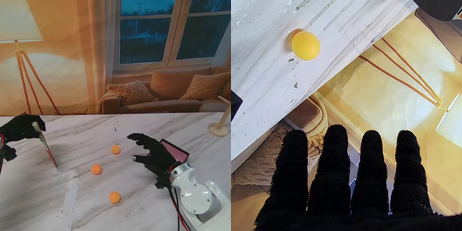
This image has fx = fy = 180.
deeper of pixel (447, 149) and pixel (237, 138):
pixel (447, 149)
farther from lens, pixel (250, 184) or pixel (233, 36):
pixel (250, 184)
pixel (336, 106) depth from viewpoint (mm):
597
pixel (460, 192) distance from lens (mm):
572
